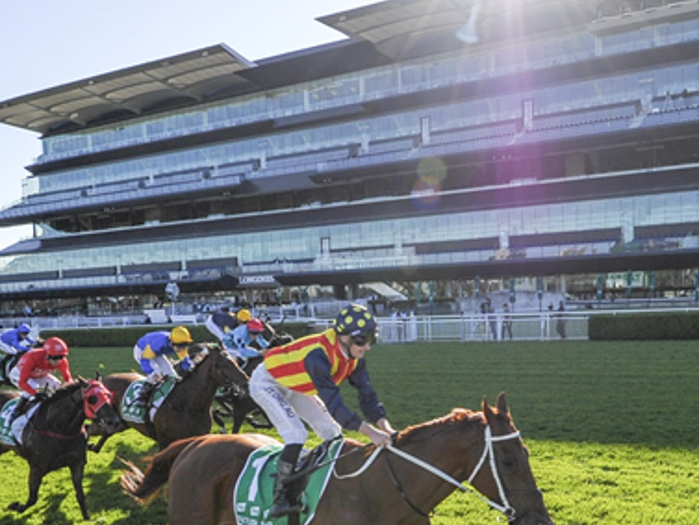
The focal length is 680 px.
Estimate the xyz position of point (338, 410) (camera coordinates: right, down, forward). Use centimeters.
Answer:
(-7, 88, 399)

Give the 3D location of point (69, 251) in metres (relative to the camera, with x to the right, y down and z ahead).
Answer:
(-24.33, -1.10, 56.33)

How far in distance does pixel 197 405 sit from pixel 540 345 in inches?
646

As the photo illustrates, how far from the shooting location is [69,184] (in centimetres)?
6142

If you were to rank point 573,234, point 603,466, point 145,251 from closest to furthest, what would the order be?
point 603,466, point 573,234, point 145,251

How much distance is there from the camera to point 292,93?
54.6 m

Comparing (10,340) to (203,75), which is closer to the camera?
(10,340)

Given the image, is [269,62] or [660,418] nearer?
[660,418]

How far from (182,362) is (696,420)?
744 cm

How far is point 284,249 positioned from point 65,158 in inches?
1038

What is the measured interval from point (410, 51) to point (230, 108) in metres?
14.8

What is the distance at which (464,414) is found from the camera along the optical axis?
3732 mm

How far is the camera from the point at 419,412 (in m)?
11.2

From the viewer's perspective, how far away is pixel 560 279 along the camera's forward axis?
44444 millimetres

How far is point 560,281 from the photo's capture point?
44.4 metres

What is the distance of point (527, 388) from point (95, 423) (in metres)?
9.56

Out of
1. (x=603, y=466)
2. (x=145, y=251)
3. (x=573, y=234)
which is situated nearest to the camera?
(x=603, y=466)

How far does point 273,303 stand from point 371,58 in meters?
19.3

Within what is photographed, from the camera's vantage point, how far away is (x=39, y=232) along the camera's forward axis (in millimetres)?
62759

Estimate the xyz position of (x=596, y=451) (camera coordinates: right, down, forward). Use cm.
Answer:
(295, 234, 881)

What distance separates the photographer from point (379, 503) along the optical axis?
3.63 m

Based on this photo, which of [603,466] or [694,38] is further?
[694,38]

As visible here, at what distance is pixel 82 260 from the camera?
55.7m
